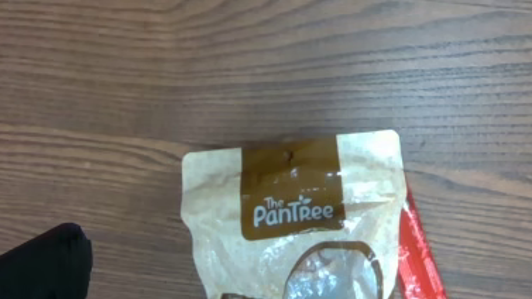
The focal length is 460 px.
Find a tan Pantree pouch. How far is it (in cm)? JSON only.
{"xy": [291, 206], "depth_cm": 30.6}
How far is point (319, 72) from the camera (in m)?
0.341
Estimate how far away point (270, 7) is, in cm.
34.7
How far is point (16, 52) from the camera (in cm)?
34.9
